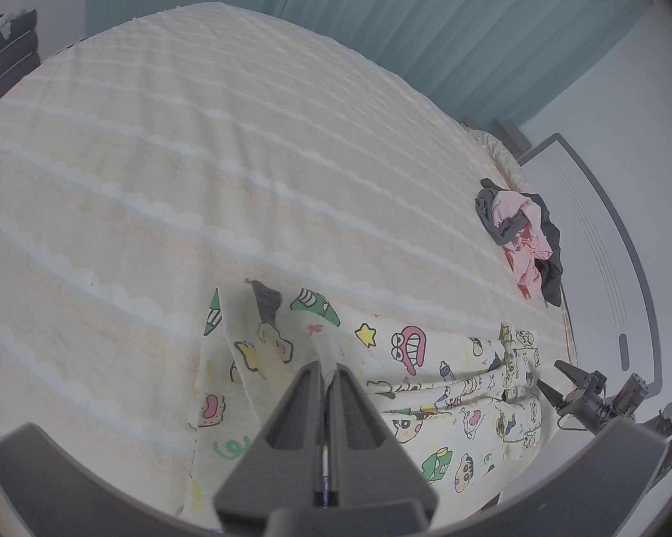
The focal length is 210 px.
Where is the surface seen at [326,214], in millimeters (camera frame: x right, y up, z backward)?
(-10, 58, -222)

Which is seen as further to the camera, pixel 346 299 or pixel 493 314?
pixel 493 314

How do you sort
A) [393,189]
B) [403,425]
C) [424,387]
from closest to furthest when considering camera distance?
[403,425], [424,387], [393,189]

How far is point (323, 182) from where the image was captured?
24.0cm

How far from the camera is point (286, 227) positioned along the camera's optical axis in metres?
0.192

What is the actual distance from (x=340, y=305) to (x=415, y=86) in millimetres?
1500

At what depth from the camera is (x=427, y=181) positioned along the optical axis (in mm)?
377

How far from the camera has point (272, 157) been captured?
217mm

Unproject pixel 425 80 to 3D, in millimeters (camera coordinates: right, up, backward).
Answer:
(566, 1131, -964)

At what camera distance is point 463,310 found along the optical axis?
0.925 ft

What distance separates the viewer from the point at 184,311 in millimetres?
127

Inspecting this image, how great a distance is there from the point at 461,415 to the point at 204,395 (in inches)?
9.92

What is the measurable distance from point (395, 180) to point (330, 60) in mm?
502

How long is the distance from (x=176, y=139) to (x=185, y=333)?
0.649ft

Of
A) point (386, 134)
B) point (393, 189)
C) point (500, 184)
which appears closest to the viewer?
point (393, 189)

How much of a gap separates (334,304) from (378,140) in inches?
12.82

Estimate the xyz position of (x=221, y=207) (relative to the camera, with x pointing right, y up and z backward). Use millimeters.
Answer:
(-101, 53, -168)

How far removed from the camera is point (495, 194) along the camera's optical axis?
1.610 ft

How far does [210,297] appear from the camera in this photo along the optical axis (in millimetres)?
140

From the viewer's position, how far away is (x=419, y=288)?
248mm

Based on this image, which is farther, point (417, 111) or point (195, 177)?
point (417, 111)

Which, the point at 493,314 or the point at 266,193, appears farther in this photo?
the point at 493,314

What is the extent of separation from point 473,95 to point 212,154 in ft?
5.532
